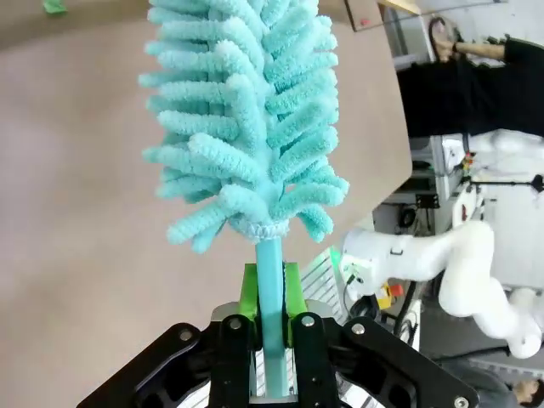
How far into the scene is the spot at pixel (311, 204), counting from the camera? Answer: Depth: 0.101 metres.
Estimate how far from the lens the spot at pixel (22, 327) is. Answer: Roughly 0.219 metres from the viewpoint.
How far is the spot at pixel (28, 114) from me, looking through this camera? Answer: 0.208 metres, roughly.
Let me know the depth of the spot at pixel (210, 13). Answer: The camera is 0.088 metres from the spot at pixel (210, 13).
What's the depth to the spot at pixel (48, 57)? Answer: I'd say 0.210 metres.
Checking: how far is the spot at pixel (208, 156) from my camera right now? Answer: Around 0.086 metres.
